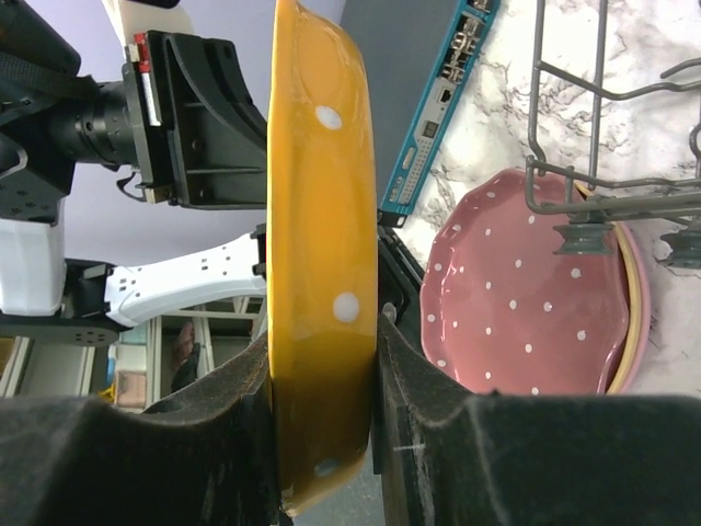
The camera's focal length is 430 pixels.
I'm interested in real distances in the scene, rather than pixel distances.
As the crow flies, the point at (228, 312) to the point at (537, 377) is 257.5 cm.
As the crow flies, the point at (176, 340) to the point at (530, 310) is 276.6 cm.
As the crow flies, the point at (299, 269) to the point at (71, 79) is 26.4 cm.
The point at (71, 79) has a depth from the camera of 26.3 cm.
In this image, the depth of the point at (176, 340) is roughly 273.0 cm.
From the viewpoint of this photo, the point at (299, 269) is 9.2 cm away.
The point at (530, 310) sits 30.5 cm from the camera.
